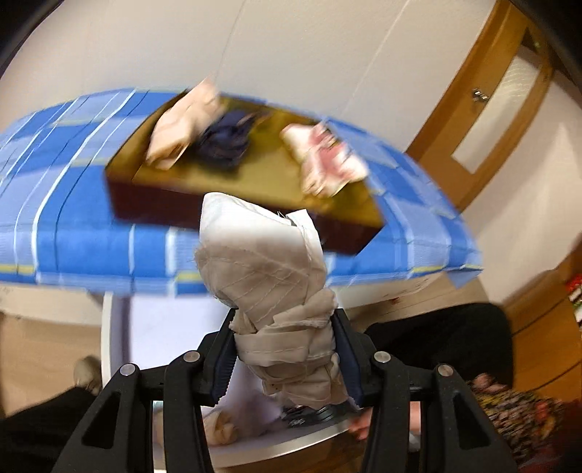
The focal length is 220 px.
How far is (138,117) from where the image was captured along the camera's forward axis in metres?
0.279

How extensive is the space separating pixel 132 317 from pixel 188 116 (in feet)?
1.173

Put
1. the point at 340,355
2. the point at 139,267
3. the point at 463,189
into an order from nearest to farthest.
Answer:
the point at 340,355 < the point at 139,267 < the point at 463,189

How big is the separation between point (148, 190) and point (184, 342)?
31.1 cm

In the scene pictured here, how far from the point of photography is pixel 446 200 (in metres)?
0.577

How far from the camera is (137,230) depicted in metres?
0.172

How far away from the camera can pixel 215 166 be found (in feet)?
0.844

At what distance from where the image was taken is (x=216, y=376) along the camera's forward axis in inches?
2.76

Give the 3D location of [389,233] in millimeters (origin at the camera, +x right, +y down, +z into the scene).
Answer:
(153, -29, 310)

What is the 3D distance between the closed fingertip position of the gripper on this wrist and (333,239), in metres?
0.120

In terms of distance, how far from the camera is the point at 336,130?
20.60 inches

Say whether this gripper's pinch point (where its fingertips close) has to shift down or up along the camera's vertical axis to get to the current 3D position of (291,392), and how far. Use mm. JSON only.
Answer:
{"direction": "down", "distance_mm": 38}

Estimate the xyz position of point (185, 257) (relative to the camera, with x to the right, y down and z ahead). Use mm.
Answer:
(-93, 4, 192)

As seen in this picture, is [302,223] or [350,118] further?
[350,118]

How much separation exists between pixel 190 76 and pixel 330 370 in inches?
24.48

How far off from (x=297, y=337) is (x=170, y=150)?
0.729 feet

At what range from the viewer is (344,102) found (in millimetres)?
554

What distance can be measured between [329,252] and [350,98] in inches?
22.52

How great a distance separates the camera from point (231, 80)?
0.432 meters

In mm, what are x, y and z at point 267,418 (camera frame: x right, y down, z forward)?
(-34, 298, 323)

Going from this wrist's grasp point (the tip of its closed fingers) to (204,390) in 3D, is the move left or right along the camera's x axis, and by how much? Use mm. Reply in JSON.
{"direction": "left", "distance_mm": 28}

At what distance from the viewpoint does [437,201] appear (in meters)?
0.525

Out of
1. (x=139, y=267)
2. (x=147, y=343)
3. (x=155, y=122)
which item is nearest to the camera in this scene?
(x=139, y=267)

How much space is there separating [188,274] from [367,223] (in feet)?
0.583

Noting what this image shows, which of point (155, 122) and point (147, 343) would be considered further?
point (147, 343)

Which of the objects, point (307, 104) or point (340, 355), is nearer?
point (340, 355)

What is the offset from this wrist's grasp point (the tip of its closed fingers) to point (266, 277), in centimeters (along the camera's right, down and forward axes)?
(-0.9, -2.3, -3.0)
